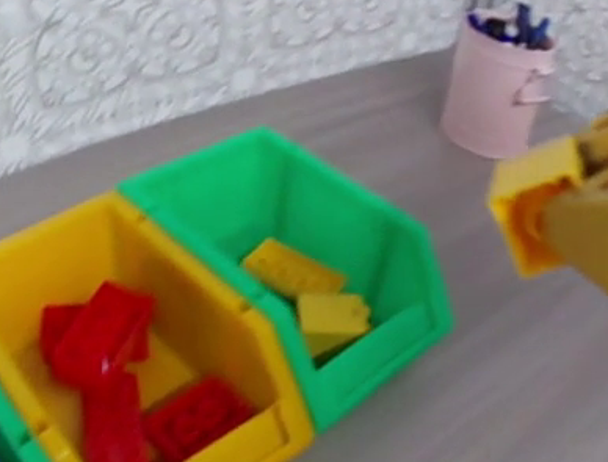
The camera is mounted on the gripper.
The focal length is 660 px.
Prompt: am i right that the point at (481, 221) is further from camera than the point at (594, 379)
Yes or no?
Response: Yes.

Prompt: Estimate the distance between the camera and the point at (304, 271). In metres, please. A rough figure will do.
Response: 0.44 m.

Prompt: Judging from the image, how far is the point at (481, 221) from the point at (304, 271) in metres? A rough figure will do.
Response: 0.18 m.

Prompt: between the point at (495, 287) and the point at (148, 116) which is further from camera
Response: The point at (148, 116).

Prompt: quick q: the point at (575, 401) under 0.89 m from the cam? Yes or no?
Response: Yes.

